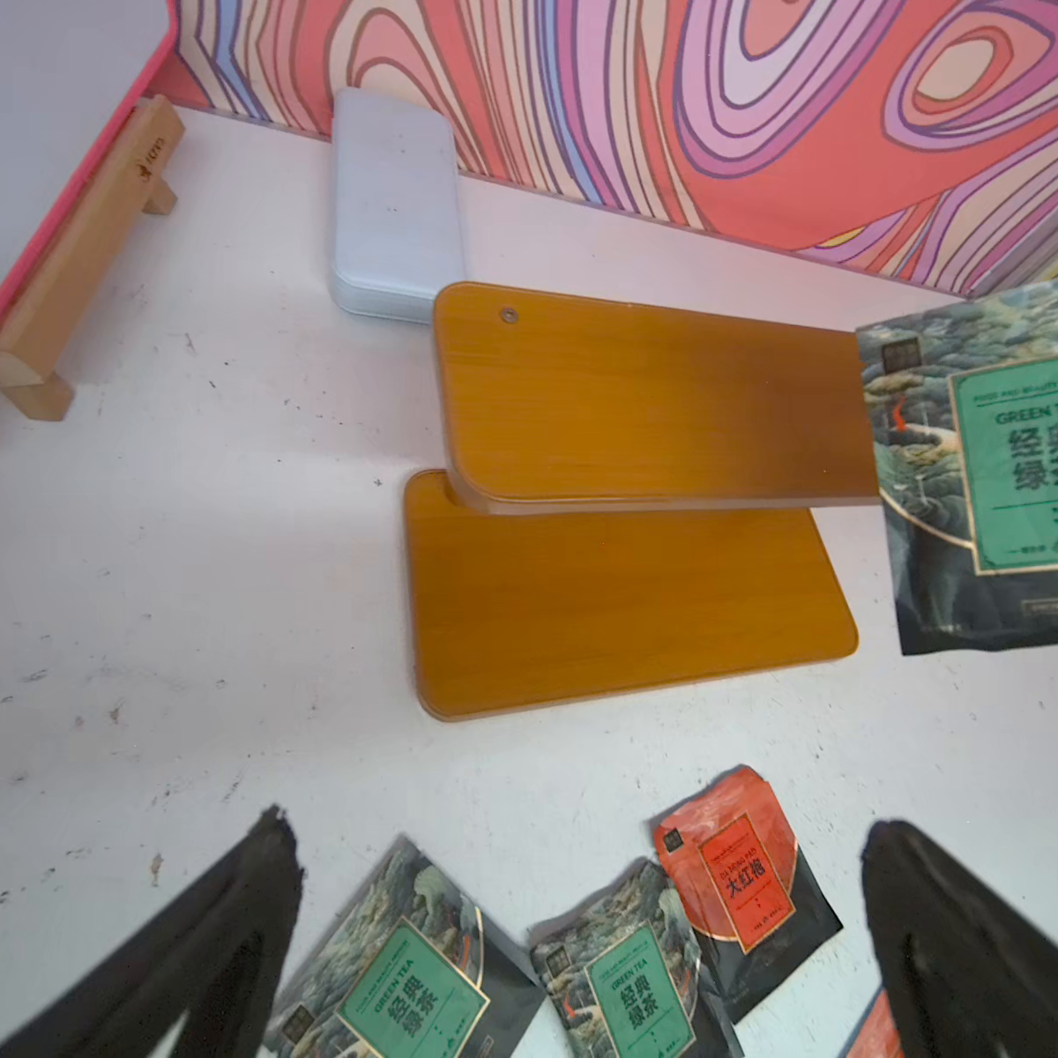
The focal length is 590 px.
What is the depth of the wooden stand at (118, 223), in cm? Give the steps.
Real size ≈ 18.2 cm
Edges: (12, 403), (179, 121)
Size in the image = √((179 − 12)² + (403 − 121)²) = 328 px
Depth = focal length × real size / size in the image = 590 × 18.2 / 328 = 32.7 cm
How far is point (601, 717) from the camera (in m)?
0.327
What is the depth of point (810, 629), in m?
0.392
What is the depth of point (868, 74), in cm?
52.8
